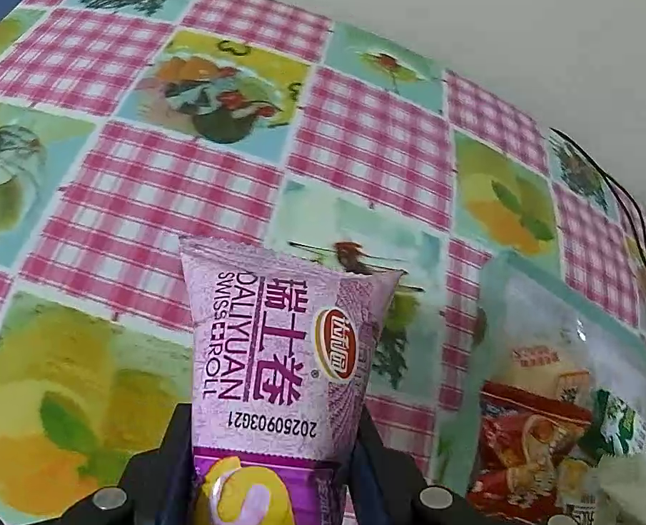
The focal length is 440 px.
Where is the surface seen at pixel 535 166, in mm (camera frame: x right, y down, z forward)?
(207, -95, 386)

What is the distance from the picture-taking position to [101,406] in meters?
0.178

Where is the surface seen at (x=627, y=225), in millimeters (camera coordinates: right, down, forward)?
(358, -52, 423)

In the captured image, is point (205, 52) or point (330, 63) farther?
point (330, 63)

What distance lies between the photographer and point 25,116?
0.236 meters

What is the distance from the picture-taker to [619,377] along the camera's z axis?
0.307m

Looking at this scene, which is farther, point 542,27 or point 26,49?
point 542,27

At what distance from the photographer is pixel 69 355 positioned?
0.183 m

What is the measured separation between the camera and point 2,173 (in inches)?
8.39

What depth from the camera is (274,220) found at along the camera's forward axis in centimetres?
26.0

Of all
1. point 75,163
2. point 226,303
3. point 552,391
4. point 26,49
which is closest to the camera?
point 226,303

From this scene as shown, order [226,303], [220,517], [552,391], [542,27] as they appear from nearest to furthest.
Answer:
1. [220,517]
2. [226,303]
3. [552,391]
4. [542,27]

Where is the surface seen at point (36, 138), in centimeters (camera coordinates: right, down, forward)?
(-18.0, -8.5, 23.2)

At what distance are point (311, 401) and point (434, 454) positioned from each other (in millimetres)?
165

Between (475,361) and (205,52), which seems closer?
(475,361)

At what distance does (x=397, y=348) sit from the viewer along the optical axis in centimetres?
24.8

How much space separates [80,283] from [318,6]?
34.0cm

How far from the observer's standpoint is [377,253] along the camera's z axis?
27.5cm

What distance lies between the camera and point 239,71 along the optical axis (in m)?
0.308

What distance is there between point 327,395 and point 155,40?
324 millimetres

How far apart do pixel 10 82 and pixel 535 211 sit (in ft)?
1.418

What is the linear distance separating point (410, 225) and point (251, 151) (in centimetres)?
11.6

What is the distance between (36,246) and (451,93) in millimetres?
368
